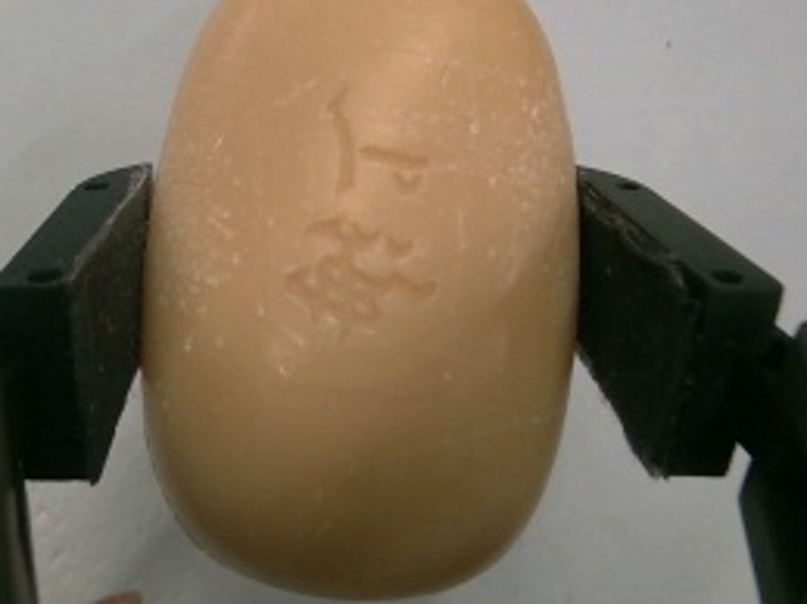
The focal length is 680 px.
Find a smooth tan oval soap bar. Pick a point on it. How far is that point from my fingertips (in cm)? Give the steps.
Where the fingertips would meet: pixel (341, 201), depth ≈ 10.8 cm
Smooth tan oval soap bar: pixel (362, 241), depth ≈ 7.9 cm
Forward = object depth − fingertip depth = 7.9 − 10.8 = -2.9 cm
Right of the fingertips ≈ 0.1 cm
Down from the fingertips ≈ 0.6 cm
Distance = √(forward² + right² + down²) = √((-2.9)² + 0.1² + 0.6²) = 3.0 cm
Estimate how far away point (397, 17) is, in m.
0.089
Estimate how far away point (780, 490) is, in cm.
6.8
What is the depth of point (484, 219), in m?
0.082
